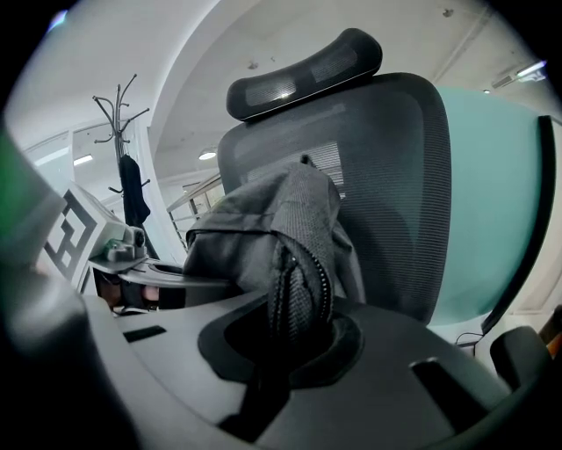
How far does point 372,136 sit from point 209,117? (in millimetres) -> 4402
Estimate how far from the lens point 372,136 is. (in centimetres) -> 17.5
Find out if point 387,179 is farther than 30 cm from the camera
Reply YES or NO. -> NO
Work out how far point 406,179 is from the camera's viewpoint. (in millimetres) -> 159
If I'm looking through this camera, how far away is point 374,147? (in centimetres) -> 17.7
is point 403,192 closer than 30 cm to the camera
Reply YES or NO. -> YES
